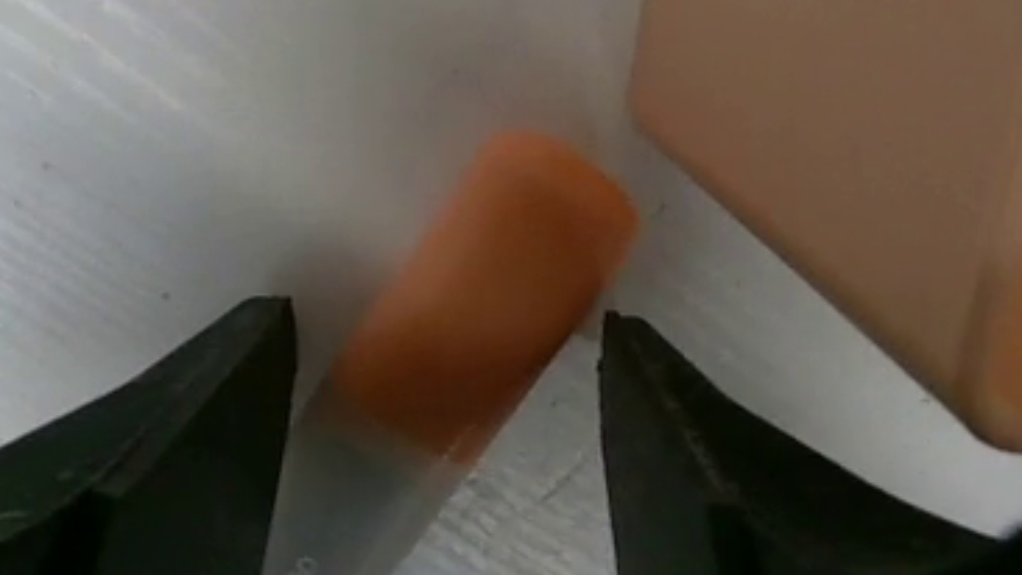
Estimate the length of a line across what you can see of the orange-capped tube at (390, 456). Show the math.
Real size ≈ 2.4 cm
Edge pixels: (312, 401), (446, 495)
Size in the image = √((446 - 312)² + (495 - 401)²) = 164 px
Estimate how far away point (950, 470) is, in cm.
17.0
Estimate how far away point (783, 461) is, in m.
0.09
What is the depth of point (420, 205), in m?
0.15
